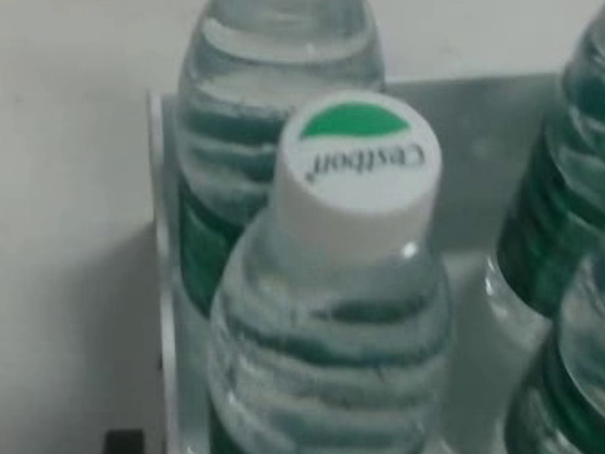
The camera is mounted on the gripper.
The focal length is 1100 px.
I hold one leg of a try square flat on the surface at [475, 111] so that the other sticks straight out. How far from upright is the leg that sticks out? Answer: 86 deg
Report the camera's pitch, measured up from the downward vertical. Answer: 36 deg
